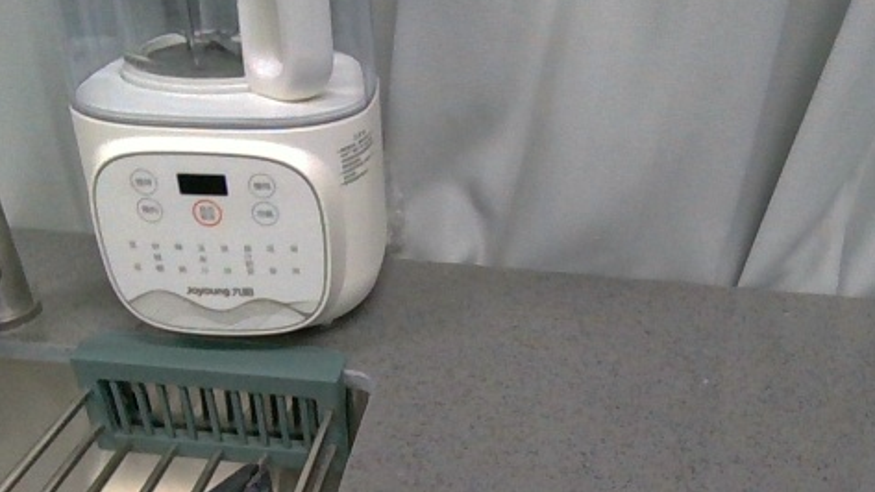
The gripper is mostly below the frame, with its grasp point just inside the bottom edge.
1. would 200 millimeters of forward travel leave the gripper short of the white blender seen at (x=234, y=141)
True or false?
True.
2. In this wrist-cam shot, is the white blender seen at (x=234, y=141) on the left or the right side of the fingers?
Left.
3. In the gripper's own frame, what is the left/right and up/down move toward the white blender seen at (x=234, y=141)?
Left by 174 millimeters, then down by 45 millimeters.
